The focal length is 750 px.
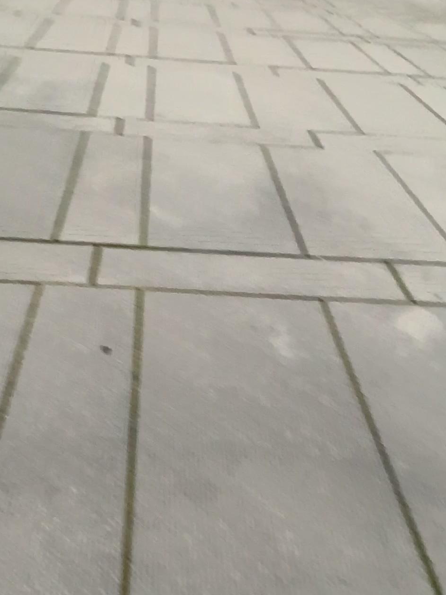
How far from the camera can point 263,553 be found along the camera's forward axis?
1849 millimetres

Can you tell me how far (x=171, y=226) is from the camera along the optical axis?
3.63 m

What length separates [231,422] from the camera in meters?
2.31

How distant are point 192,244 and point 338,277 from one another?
0.68 meters

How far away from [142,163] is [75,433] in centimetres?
259

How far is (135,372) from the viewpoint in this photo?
8.17 feet

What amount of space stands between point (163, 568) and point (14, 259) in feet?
5.78

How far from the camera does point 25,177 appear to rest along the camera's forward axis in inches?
160

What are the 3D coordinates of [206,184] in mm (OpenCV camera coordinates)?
(-93, -636, 4261)

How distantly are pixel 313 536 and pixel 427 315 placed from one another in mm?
1416

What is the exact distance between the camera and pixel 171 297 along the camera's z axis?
297cm

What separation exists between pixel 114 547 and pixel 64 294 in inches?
51.7

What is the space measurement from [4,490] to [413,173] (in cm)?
359

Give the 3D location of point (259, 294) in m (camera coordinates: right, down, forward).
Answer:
(0.15, -0.01, 3.08)

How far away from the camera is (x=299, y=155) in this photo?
16.1 feet

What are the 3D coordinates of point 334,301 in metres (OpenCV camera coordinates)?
(0.45, 0.02, 3.11)

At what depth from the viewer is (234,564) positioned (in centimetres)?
181

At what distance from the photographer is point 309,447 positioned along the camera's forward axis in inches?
88.7
